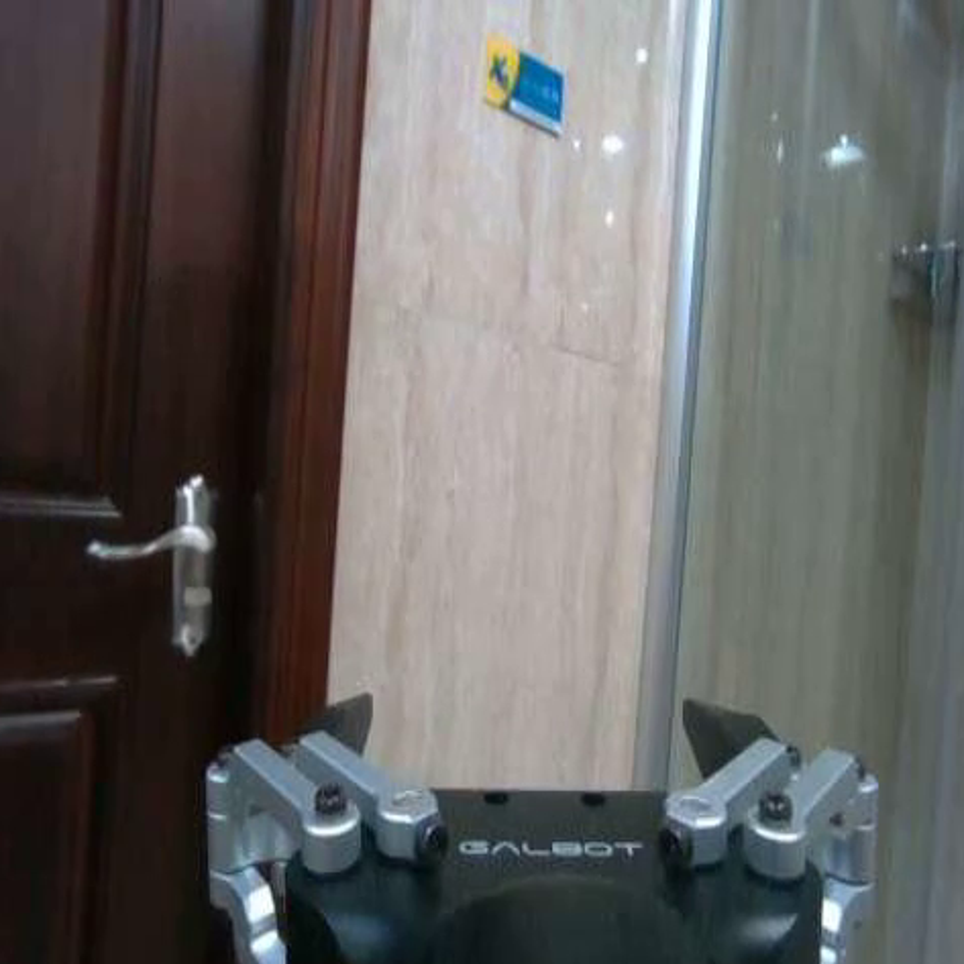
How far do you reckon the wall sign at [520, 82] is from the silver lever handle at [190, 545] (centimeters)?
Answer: Estimated: 57.4 centimeters.
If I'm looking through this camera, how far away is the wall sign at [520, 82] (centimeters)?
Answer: About 83.4 centimeters.
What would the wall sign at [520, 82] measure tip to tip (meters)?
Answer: 0.112 meters, roughly.
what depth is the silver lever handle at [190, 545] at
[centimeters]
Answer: The silver lever handle at [190, 545] sits about 72.3 centimeters away.
